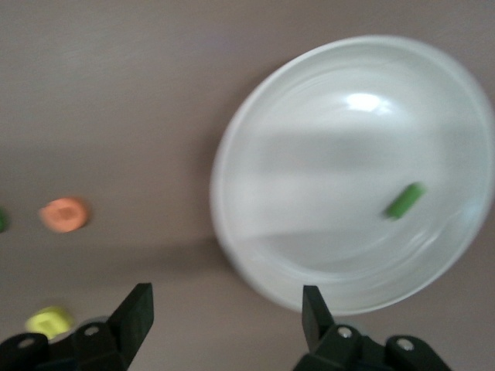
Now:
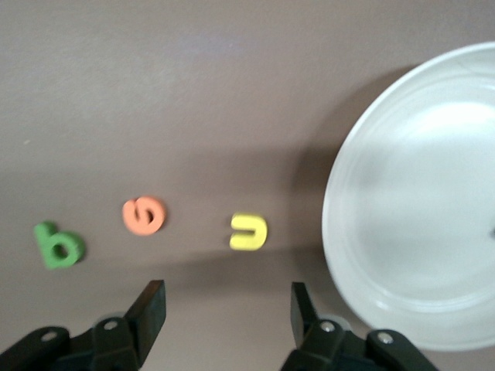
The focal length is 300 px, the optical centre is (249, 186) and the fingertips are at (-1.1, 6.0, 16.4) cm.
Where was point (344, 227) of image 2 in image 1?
[244, 215]
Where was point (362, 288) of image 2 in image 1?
[272, 269]
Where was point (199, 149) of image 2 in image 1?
[109, 142]
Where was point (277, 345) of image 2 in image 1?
[197, 325]
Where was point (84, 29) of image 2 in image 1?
out of view
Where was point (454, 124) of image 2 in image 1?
[345, 111]
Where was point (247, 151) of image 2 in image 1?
[151, 143]
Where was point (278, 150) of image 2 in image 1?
[180, 141]
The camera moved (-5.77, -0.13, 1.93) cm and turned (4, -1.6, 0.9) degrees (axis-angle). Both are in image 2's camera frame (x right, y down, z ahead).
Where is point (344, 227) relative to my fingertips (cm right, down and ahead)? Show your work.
Match in image 1: (244, 215)
Lens distortion: small
Corrected for the turn = (244, 215) rotated by (-4, 1.6, -0.9) degrees = (253, 236)
Shift in x = 253 - 344 = -91 px
Pixels from centre = 253 - 249 = 4 px
Depth = (focal length × move right - pixels from centre × move ahead) / shift = (300 × (-5.77) - 4 × 1.93) / (-91) = (-1731 - 7.72) / (-91) = -1738.72 / (-91) = 19.1 cm
Right of the camera = (x - centre x) × depth / focal length = (344 - 249) × 19.1 / 300 = 6.0 cm
Down from the camera = (y - centre y) × depth / focal length = (227 - 186) × 19.1 / 300 = 2.6 cm
Offset = (right, down, depth) - fingertips = (6.0, 2.6, 19.1) - (-1.1, 6.0, 16.4) = (7.1, -3.4, 2.7) cm
If I closed now, would that point be between the fingertips? no
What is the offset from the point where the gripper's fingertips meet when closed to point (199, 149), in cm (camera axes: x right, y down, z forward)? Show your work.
Match in image 1: (109, 142)
Lens distortion: small
Corrected for the turn = (109, 142) rotated by (-4, 1.6, -0.9) degrees = (120, 166)
Shift in x = 120 - 199 = -79 px
Pixels from centre = 120 - 249 = -129 px
Depth = (focal length × move right - pixels from centre × move ahead) / shift = (300 × (-5.77) - (-129) × 1.93) / (-79) = (-1731 - (-248.97)) / (-79) = -1482.03 / (-79) = 18.8 cm
Right of the camera = (x - centre x) × depth / focal length = (199 - 249) × 18.8 / 300 = -3.1 cm
Down from the camera = (y - centre y) × depth / focal length = (149 - 186) × 18.8 / 300 = -2.3 cm
Offset = (right, down, depth) - fingertips = (-3.1, -2.3, 18.8) - (-1.1, 6.0, 16.4) = (-2.0, -8.3, 2.4) cm
If I closed now, would that point be between the fingertips? no
